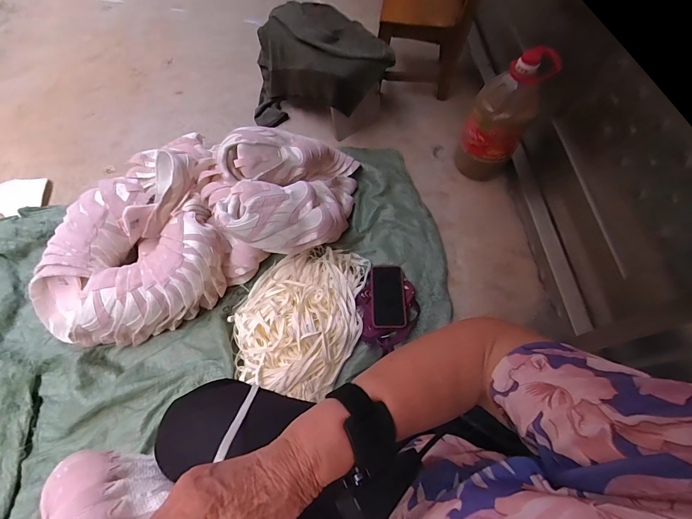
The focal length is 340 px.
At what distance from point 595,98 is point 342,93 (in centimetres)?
63.5

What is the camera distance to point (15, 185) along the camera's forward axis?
102.7cm

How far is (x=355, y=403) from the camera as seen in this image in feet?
0.846

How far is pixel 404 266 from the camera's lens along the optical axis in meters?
0.946

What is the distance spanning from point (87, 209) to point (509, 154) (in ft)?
3.615

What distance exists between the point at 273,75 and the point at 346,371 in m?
0.939

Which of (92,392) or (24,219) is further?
(24,219)

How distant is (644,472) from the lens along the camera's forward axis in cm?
16.5

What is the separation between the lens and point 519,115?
84.8 centimetres

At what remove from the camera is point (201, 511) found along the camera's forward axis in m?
0.196

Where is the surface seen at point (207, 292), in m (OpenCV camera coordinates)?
(-0.328, 0.079, 0.815)

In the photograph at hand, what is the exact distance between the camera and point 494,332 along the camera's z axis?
0.294 m

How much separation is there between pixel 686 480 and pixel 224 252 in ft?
2.725

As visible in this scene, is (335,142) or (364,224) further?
(335,142)

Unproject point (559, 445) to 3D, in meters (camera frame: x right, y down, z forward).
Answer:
(0.130, 0.114, 0.210)

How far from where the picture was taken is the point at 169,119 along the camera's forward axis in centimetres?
116.5

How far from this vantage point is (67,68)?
125.7 cm

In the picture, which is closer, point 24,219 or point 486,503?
point 486,503

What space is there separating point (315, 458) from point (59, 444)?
0.816 m

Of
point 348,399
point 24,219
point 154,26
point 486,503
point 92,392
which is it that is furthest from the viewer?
point 154,26

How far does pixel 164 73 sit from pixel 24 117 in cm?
47.8

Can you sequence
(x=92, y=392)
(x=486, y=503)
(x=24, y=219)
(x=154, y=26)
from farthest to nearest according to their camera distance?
(x=154, y=26), (x=24, y=219), (x=92, y=392), (x=486, y=503)

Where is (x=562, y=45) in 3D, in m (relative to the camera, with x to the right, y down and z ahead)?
(0.572, -0.565, 0.907)
